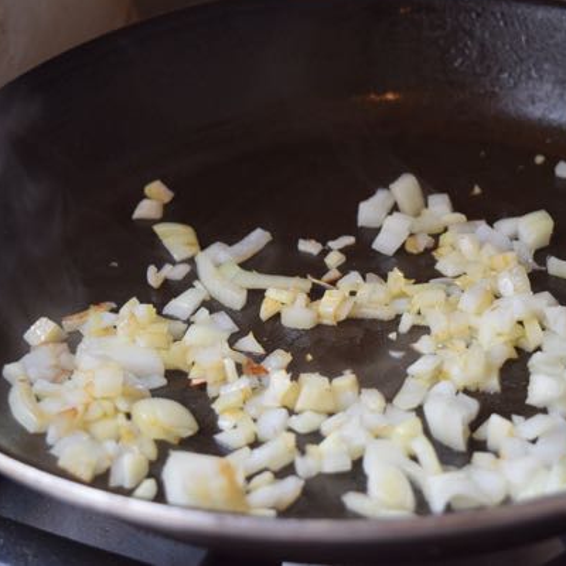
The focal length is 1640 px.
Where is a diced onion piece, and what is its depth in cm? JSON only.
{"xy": [203, 481], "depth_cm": 43.9}
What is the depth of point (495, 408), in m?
0.483
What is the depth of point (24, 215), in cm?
55.6
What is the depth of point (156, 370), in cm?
49.9
